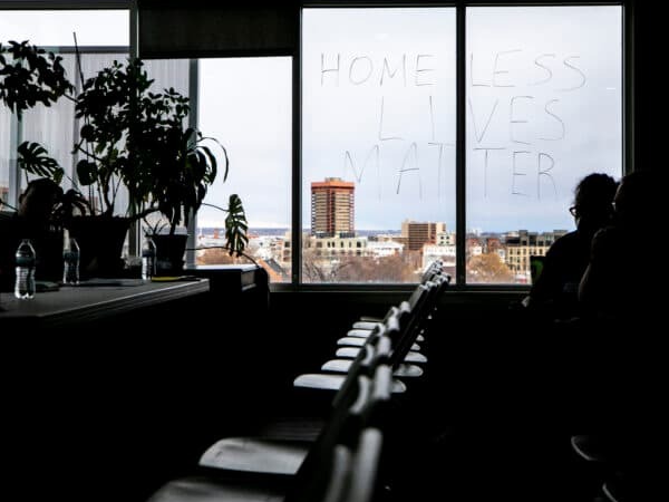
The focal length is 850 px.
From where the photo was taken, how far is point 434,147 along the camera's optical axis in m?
6.08

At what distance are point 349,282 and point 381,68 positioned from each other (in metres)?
1.57

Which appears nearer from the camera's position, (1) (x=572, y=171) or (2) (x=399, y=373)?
(2) (x=399, y=373)

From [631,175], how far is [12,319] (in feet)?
7.89

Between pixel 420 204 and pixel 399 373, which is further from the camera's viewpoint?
pixel 420 204

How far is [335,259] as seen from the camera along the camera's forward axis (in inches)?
245

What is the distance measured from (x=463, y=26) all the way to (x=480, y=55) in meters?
0.24

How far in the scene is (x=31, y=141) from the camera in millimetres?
6286

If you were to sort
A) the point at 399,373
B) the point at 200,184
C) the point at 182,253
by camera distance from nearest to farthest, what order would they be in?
the point at 399,373 < the point at 182,253 < the point at 200,184

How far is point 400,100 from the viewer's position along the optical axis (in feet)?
19.9

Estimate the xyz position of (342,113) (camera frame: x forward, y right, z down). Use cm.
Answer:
(612, 6, -100)

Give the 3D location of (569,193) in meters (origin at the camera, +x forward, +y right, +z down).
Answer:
(5.98, 1.68, -0.41)

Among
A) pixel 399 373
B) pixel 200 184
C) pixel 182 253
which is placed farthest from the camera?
pixel 200 184

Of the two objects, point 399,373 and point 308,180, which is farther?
point 308,180

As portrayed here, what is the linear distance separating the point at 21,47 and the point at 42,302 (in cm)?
273

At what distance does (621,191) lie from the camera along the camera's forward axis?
3347 millimetres

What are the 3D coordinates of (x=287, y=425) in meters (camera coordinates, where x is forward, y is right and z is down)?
(3.00, -0.16, 0.61)

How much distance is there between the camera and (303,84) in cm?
613

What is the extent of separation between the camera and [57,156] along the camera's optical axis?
631 cm

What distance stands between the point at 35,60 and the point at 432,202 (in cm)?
280

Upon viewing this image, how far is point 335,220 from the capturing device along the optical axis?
6.20 metres

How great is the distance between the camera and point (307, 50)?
611 centimetres

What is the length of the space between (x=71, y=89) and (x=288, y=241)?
1908 mm
